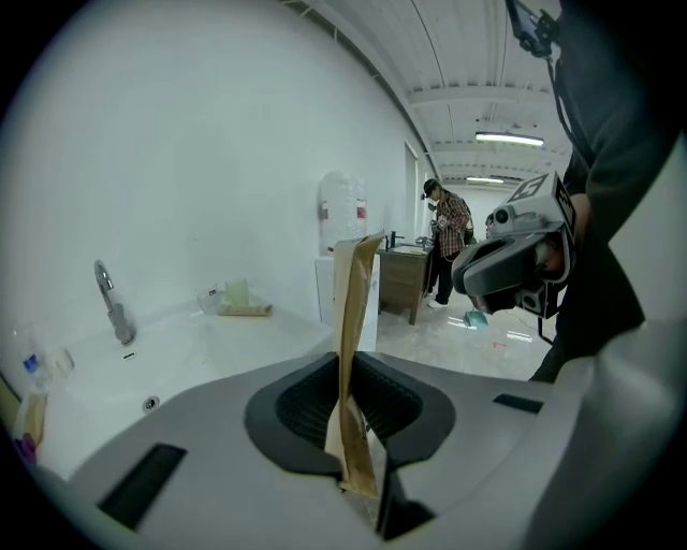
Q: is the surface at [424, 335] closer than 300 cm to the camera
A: Yes
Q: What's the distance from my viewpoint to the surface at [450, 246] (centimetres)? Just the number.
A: 157.7
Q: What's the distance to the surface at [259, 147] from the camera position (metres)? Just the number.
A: 0.566
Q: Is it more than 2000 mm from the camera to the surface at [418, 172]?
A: Yes
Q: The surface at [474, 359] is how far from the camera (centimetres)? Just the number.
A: 105.1
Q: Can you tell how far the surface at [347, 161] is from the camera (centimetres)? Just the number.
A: 105.0
